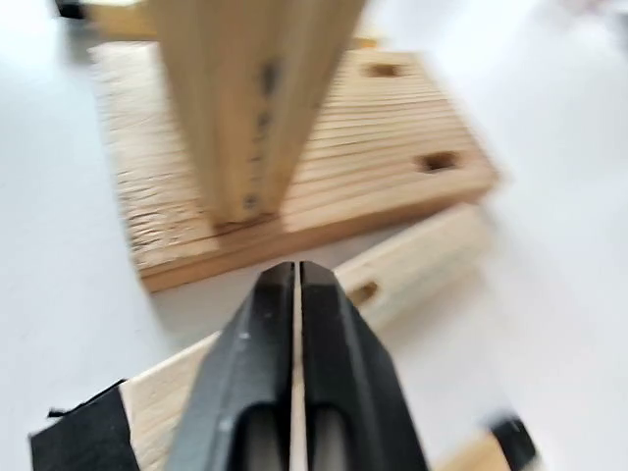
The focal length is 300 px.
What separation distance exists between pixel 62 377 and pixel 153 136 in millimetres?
112

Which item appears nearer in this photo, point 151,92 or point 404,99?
point 151,92

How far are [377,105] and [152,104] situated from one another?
5.46 inches

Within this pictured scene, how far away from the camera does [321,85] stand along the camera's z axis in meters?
0.09

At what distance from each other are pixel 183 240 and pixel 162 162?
0.04 meters

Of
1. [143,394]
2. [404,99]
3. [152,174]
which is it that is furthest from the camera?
[404,99]

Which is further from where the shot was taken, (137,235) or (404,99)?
(404,99)

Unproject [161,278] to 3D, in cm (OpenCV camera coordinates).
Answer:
(-6.4, 1.1, 13.0)

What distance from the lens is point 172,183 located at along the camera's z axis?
139 mm

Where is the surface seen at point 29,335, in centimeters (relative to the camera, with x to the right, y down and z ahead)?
(-11.2, 3.3, 11.9)

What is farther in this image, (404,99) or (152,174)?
(404,99)

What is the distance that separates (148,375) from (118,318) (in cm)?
3.7

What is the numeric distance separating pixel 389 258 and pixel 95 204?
0.15 meters

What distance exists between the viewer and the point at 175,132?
5.99 inches

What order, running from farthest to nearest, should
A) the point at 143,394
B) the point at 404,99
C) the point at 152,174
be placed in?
the point at 404,99, the point at 152,174, the point at 143,394

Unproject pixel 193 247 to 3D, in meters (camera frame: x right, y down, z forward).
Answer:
(-0.050, -0.002, 0.129)

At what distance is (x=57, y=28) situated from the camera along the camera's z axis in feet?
0.63

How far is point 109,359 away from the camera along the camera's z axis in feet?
0.40

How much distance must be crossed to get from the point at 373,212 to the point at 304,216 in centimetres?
4.0

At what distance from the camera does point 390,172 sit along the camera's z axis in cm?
17.9

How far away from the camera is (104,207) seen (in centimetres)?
14.9

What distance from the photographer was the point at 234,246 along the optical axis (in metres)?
0.13

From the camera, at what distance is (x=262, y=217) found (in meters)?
0.14
